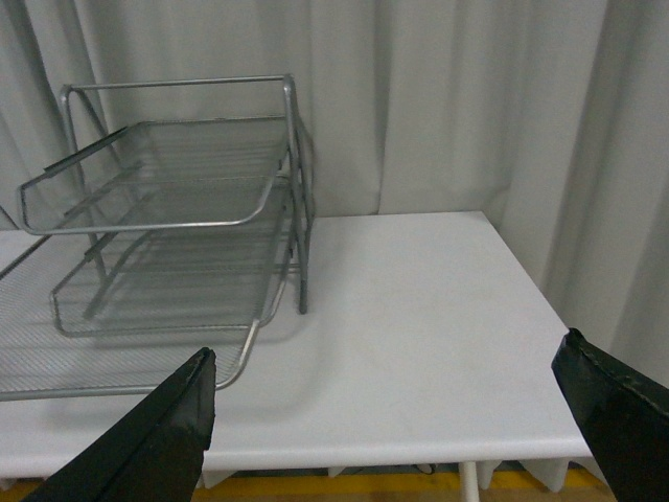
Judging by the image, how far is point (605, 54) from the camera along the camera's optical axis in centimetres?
58.5

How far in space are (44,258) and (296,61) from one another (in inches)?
16.13

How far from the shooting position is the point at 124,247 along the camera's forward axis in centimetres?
66.6

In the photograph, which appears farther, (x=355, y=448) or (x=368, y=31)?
(x=368, y=31)

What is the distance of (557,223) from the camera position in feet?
2.194

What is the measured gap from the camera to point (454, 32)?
592 millimetres

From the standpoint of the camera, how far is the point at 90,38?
1.889ft

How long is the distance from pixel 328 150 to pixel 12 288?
1.517 feet

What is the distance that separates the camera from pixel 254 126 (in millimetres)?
646

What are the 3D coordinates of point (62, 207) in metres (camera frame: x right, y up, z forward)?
(-0.321, 0.057, 0.485)

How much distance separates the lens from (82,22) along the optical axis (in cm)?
56.5

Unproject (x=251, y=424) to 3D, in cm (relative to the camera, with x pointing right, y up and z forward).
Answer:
(-7.9, -15.9, 39.3)

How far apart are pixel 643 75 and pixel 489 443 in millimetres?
552

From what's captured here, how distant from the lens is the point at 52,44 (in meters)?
0.581

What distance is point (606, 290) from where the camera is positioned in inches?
26.64

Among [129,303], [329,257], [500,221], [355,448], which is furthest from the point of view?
[500,221]

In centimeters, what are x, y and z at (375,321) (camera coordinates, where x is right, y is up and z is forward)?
(5.0, -8.1, 51.5)

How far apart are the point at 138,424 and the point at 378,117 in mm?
645

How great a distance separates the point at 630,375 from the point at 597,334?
2.473 feet

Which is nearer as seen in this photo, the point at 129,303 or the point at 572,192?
the point at 129,303

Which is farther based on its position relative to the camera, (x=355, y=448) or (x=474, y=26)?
(x=474, y=26)

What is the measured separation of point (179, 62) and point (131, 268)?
311mm

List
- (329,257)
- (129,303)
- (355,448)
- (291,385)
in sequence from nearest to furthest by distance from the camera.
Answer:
(355,448) < (291,385) < (129,303) < (329,257)
